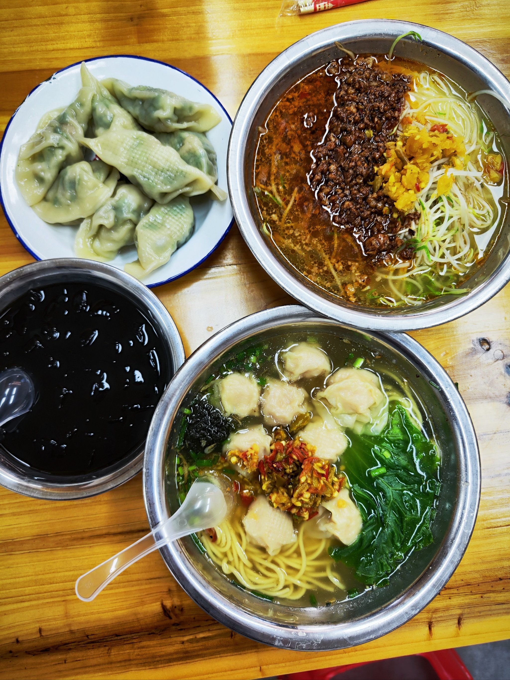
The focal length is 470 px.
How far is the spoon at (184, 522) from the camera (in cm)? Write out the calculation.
Edges: (83, 601), (219, 487)
Physical size parallel to the image plane ≈ 12.2 cm
Apparent size = √((219 - 83)² + (601 - 487)²) = 177 px
Depth = focal length · physical size / apparent size = 470 · 12.2 / 177 = 32.4 cm
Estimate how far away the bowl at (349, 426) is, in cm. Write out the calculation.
Edges: (306, 308), (308, 651)
Physical size parallel to the image plane ≈ 26.6 cm
Apparent size = √((308 - 306)² + (651 - 308)²) = 343 px
Depth = focal length · physical size / apparent size = 470 · 26.6 / 343 = 36.4 cm
